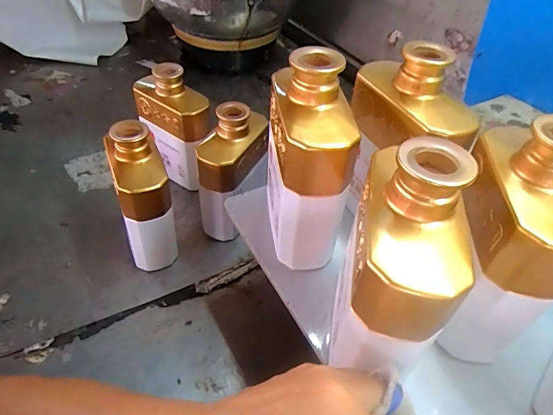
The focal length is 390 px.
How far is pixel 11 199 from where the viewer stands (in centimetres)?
54.9

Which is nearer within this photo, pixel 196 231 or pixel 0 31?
pixel 196 231

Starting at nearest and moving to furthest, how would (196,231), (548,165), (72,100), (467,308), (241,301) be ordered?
1. (548,165)
2. (467,308)
3. (241,301)
4. (196,231)
5. (72,100)

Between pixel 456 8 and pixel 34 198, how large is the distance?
0.676 meters

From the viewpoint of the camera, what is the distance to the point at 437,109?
294mm

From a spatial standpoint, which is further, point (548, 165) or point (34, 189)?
point (34, 189)

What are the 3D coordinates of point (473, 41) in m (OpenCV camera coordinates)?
(0.294, -0.247, 0.579)

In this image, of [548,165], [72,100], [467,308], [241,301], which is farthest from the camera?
[72,100]

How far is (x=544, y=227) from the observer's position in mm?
208

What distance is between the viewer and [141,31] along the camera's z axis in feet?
2.772

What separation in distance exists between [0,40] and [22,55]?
5.3 cm

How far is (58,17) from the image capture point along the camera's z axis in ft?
2.691

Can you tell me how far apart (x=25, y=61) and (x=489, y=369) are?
970mm

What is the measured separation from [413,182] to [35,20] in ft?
3.021

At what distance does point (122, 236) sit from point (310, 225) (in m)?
0.313

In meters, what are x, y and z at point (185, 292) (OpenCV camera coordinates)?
(-0.108, 0.102, 0.463)

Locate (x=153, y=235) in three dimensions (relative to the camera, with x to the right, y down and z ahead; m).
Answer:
(-0.140, 0.032, 0.444)

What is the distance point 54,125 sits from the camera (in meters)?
0.697

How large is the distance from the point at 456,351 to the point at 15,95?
83.8 centimetres

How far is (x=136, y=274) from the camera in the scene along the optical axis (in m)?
0.478

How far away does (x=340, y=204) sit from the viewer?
29.8 cm

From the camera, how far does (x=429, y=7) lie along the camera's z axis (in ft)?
2.024
